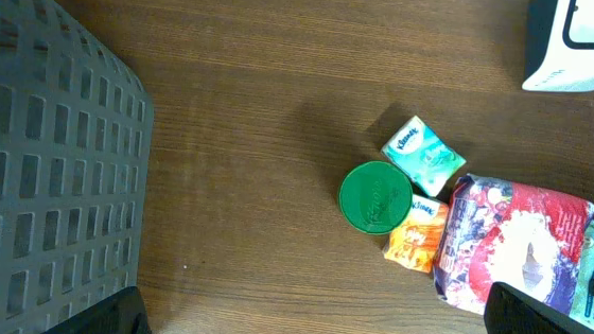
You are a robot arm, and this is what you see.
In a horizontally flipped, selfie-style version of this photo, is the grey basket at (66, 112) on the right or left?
Right.
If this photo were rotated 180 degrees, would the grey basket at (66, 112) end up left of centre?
No.
